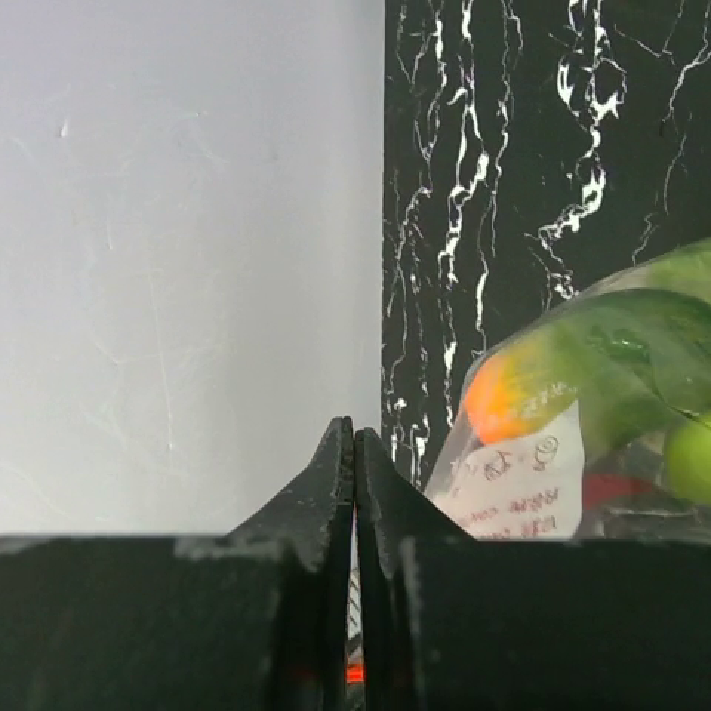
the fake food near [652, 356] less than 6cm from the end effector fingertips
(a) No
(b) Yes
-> a
